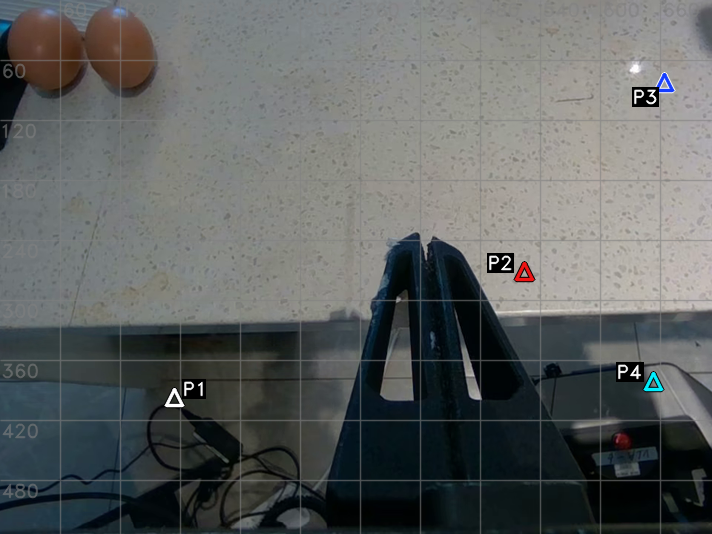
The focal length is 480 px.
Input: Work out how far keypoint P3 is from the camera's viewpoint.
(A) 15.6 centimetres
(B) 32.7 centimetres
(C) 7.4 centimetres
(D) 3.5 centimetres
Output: B
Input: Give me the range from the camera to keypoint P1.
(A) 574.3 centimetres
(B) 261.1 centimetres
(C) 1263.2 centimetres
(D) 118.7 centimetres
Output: D
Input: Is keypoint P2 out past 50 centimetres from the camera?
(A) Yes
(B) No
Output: B
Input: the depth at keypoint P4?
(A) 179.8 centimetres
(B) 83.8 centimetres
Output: B
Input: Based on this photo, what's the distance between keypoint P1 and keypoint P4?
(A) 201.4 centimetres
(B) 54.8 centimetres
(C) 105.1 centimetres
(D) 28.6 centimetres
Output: C
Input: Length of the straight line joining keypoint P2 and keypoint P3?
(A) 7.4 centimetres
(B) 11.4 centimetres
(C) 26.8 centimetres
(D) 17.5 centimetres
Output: D
